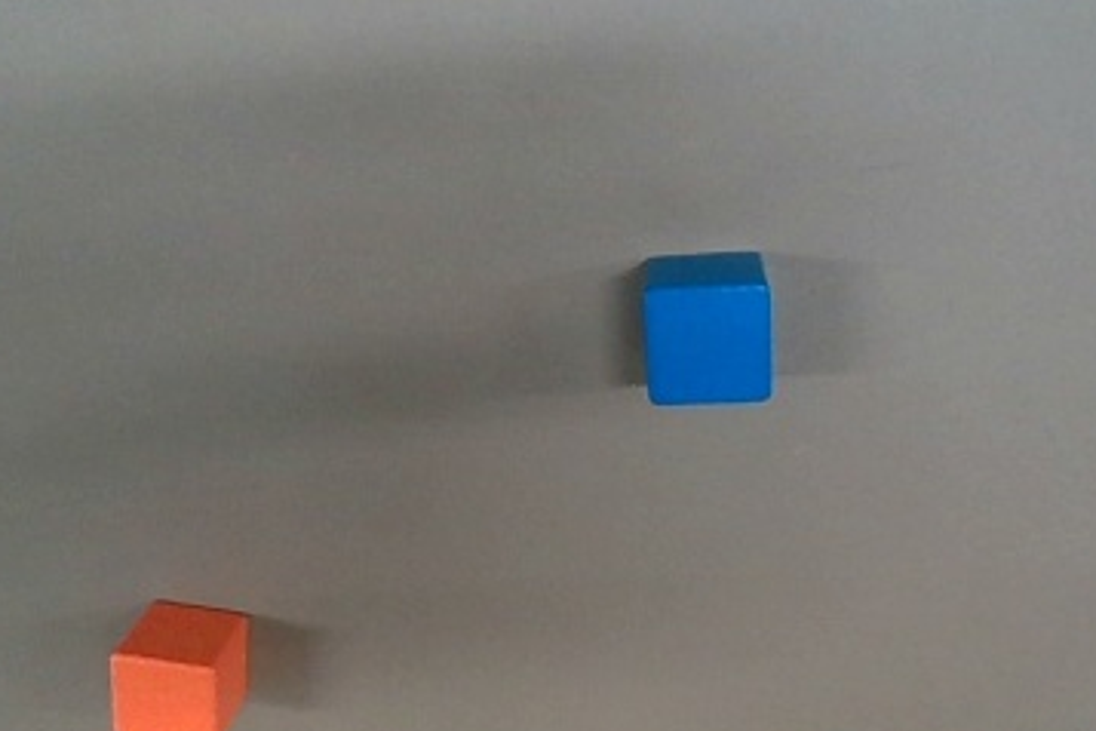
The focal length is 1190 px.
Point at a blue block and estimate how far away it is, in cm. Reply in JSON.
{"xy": [704, 302], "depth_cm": 46.6}
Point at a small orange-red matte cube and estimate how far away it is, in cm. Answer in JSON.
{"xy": [179, 671], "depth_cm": 54.8}
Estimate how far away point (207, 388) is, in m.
0.543
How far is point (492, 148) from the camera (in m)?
0.492
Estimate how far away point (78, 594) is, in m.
0.592
